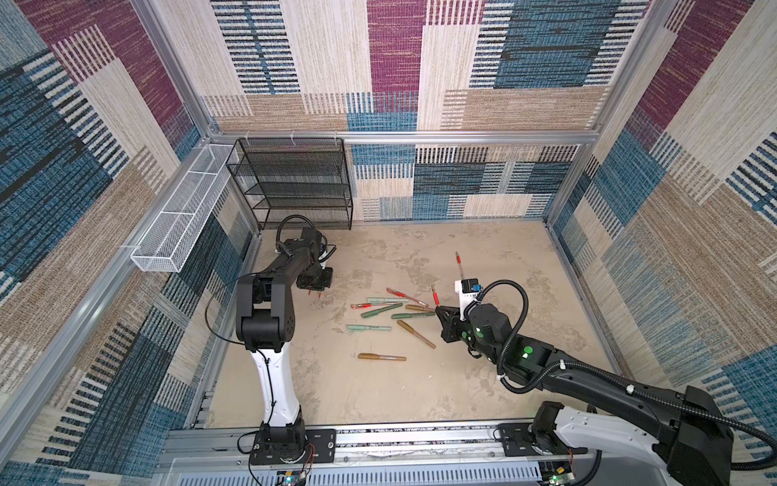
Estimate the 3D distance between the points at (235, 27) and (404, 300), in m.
0.855
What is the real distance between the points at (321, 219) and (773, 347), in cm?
122.0
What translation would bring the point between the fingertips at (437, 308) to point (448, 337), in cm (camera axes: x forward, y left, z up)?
-10.0, -1.0, -4.5
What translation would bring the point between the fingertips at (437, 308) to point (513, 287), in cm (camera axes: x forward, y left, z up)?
-14.1, -13.8, 7.1
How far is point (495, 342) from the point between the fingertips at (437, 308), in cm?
21.6
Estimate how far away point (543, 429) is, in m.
0.654
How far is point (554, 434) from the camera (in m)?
0.639
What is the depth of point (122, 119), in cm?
65.5
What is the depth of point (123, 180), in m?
0.655
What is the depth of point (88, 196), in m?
0.577
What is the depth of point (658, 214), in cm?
75.3
